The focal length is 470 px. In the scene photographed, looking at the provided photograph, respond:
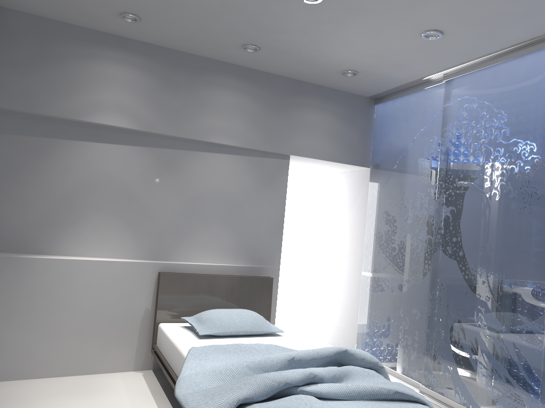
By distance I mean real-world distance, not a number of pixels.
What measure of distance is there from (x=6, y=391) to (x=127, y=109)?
2.28 metres

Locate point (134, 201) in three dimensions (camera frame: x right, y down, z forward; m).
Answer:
(-1.18, -0.02, 4.03)

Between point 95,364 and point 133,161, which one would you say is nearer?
point 95,364

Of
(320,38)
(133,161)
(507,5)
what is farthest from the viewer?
(133,161)

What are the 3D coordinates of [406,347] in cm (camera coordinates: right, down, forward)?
(120, 128, 422)

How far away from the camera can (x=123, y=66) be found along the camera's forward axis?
3.92 m

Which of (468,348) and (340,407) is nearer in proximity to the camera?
(340,407)

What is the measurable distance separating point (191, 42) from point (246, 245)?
6.11ft

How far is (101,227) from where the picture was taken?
12.9 ft

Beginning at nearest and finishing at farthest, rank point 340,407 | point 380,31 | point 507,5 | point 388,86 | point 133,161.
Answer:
point 340,407 < point 507,5 < point 380,31 < point 133,161 < point 388,86

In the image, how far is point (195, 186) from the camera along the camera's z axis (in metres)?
4.25

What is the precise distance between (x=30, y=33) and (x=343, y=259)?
12.2 ft

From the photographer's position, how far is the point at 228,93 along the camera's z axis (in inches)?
170

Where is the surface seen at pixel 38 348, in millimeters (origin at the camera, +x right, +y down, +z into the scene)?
(-1746, 1080, 3514)

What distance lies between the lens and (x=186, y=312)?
3969 mm

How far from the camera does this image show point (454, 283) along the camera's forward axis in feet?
12.3

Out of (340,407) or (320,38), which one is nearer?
(340,407)

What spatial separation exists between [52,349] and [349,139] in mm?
3322

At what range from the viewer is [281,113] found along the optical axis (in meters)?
4.56

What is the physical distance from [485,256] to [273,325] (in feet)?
5.67

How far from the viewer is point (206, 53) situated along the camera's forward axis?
13.6 ft

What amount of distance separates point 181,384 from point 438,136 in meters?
2.99

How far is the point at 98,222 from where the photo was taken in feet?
12.8
